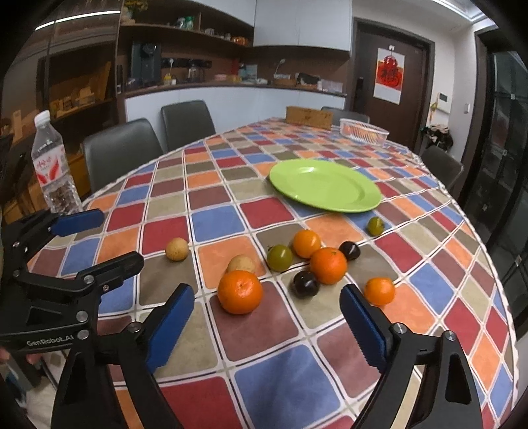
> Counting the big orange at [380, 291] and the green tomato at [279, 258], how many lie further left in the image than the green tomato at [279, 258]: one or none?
none
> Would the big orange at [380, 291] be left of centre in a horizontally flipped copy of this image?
yes
